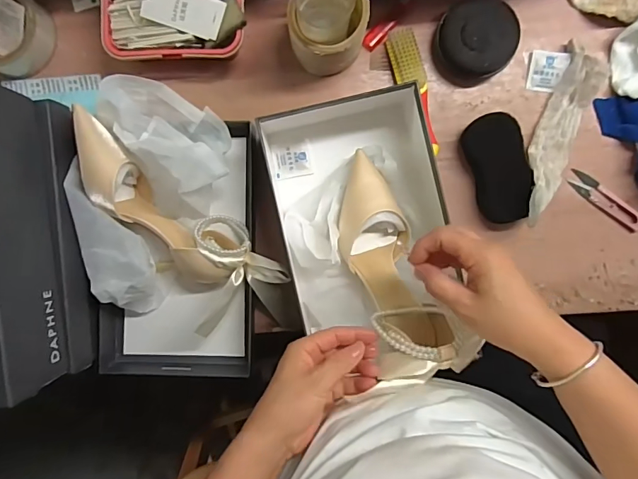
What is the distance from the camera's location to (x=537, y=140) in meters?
0.548

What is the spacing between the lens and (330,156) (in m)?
0.554

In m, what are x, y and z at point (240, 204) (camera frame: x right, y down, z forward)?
(-0.101, -0.045, 0.555)

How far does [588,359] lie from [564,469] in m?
0.098

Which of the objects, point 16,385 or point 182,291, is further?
point 182,291

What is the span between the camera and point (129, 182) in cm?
52.9

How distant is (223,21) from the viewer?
49.1 cm

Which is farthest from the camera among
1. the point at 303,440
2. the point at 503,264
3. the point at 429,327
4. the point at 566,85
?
the point at 566,85

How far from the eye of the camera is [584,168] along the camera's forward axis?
559 mm

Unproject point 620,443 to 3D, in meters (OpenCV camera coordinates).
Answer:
(0.209, 0.141, 0.331)

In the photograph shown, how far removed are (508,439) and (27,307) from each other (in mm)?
441

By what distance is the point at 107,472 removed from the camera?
4.195 feet

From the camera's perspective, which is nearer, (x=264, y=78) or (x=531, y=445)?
(x=531, y=445)

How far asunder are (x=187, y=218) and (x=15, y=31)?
13.16 inches

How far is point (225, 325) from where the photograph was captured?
570 millimetres

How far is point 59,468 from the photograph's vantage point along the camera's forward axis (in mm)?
1234

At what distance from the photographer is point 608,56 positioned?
0.548m

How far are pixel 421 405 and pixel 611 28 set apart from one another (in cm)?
50.3

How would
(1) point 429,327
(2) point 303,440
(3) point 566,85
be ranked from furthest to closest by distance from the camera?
(3) point 566,85 → (1) point 429,327 → (2) point 303,440

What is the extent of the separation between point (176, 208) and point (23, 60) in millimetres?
276

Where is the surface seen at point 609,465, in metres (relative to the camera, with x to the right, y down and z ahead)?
(0.209, 0.162, 0.345)

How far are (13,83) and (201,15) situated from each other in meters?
0.281

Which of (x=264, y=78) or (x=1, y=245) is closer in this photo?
(x=1, y=245)
